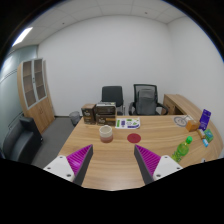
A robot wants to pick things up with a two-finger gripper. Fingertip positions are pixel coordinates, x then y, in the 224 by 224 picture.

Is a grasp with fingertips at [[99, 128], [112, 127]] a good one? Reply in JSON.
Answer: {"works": false, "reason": "slips"}

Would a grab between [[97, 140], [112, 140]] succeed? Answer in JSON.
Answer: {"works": false, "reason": "misses"}

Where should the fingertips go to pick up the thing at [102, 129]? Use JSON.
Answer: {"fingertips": [[98, 134], [113, 132]]}

